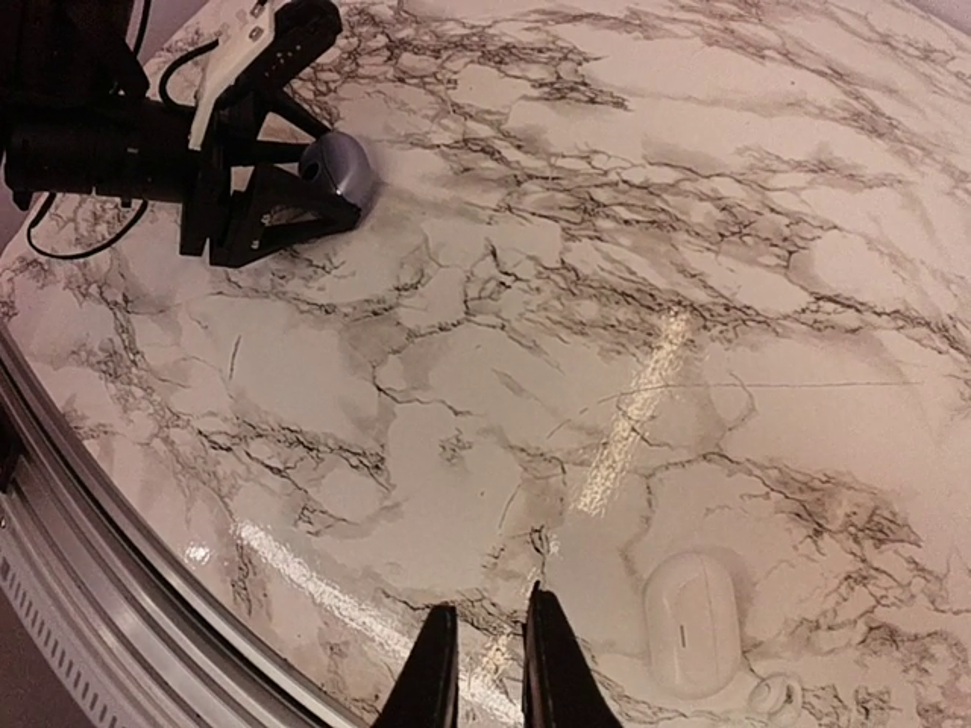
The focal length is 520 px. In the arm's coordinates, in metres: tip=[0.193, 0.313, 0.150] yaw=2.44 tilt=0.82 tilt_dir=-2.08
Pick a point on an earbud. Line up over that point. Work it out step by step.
Earbud: at (777, 696)
Going straight down, the gripper lands at: (537, 577)
Offset right in the picture ≈ 0.115 m
Offset up in the picture ≈ -0.071 m
Picture right, in the arm's axes = (cos(yaw), sin(yaw)) = (cos(2.44), sin(2.44)) = (-0.764, 0.645)
Picture up, in the arm's axes = (-sin(yaw), cos(yaw)) = (-0.645, -0.764)
Move = offset right × picture right + offset up × picture up = 0.115 × (-0.764, 0.645) + (-0.071) × (-0.645, -0.764) = (-0.042, 0.128) m
Goal = tip + move = (0.193, 0.313) + (-0.042, 0.128) = (0.151, 0.441) m
Length of the move = √((-0.042)² + 0.128²) = 0.135 m
Lined up before the move (within 0.02 m)? 0.135 ≥ 0.02, so no
